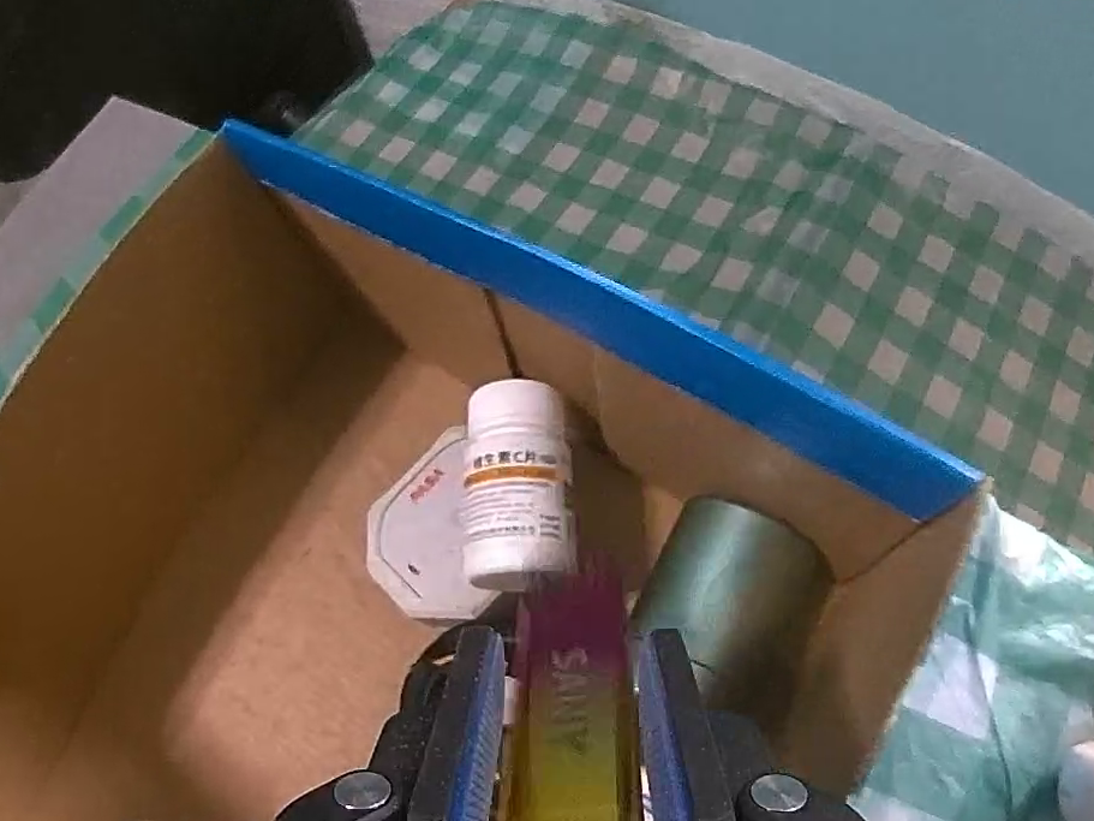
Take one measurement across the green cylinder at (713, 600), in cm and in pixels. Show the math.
True size ≈ 4.9 cm
Endpoints: (650, 574), (806, 640)
Size in the image = sqrt((806 - 650)^2 + (640 - 574)^2) = 169 px
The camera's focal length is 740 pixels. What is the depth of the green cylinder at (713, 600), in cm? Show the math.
Distance from the camera = focal length * true size / size in the image = 740 * 4.9 / 169 = 21.5 cm
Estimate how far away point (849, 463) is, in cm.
15.0
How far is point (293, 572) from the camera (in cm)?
25.4
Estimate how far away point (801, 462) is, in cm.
16.2
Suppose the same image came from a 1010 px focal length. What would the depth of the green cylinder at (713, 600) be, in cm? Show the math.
Distance from the camera = focal length * true size / size in the image = 1010 * 4.9 / 169 = 29.3 cm
